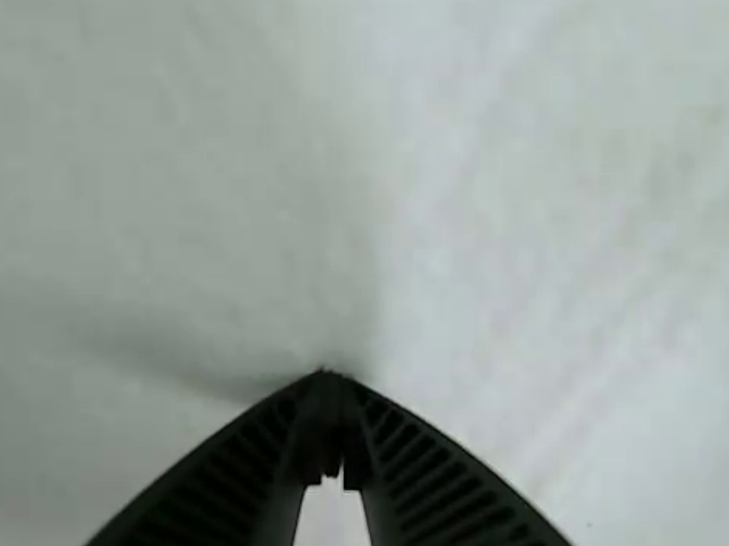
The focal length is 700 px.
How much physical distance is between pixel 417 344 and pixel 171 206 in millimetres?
56

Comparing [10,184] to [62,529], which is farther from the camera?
[62,529]

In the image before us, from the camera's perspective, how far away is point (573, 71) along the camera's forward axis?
117 millimetres

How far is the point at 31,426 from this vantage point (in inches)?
5.68

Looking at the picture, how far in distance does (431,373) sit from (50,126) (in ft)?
0.281

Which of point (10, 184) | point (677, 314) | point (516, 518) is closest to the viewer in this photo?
point (516, 518)

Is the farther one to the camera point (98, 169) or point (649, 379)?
point (649, 379)

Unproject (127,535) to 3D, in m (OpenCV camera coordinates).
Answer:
(-0.030, 0.033, 0.088)

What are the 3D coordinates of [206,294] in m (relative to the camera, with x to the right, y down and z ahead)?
(-0.030, 0.004, 0.131)

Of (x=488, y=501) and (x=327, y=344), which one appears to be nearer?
(x=488, y=501)

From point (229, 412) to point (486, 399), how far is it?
5.6 centimetres

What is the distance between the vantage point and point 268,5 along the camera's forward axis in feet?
0.345

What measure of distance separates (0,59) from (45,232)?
0.097 ft

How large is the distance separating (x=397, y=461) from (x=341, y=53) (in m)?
0.063

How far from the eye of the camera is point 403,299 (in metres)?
0.137

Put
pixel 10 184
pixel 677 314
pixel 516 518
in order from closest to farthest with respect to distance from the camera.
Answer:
1. pixel 516 518
2. pixel 10 184
3. pixel 677 314

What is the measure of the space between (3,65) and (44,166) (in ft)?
0.053

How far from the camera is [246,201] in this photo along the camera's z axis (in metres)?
0.122

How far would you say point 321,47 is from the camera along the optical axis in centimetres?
10.9

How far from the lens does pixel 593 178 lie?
0.421 feet

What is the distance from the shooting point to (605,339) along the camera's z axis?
0.149 m

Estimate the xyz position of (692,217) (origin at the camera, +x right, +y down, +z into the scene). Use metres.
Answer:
(0.064, -0.011, 0.136)

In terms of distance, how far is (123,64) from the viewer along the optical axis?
0.108 metres
